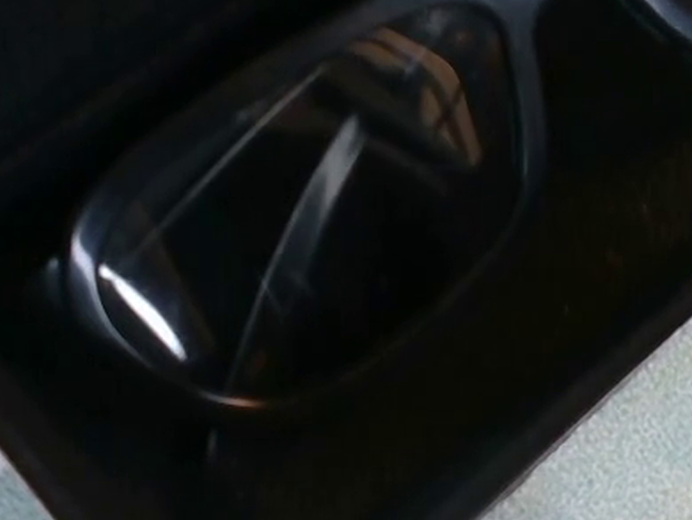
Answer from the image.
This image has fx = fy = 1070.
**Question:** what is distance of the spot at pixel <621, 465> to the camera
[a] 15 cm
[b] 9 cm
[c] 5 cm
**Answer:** [a]

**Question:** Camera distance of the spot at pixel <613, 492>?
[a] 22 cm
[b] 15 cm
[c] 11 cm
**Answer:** [b]

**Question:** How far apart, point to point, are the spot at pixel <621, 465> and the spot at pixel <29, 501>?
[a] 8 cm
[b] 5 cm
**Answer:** [a]

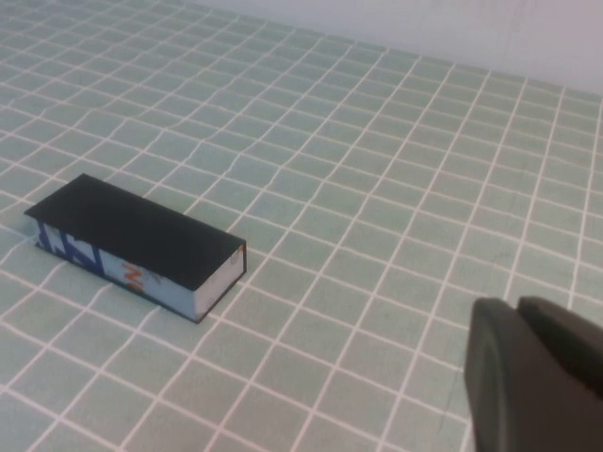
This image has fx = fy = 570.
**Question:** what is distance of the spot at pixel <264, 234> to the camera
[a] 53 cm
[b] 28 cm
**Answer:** [a]

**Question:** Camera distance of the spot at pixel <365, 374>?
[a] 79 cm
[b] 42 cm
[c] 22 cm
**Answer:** [b]

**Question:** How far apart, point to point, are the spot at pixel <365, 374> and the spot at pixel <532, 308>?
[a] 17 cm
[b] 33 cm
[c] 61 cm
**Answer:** [b]

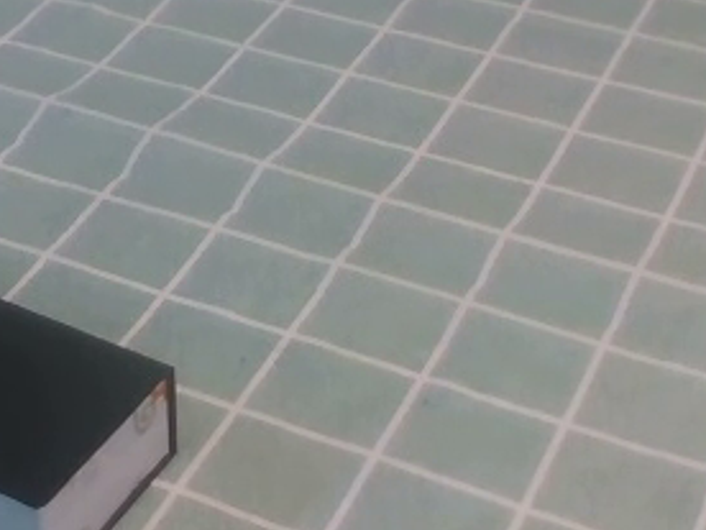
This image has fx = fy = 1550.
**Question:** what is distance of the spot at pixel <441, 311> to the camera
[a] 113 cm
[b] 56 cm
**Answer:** [b]

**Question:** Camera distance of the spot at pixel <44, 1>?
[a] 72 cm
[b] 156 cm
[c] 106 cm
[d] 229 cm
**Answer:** [a]

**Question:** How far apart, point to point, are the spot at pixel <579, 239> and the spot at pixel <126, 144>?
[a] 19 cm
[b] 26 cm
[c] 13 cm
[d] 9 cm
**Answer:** [a]

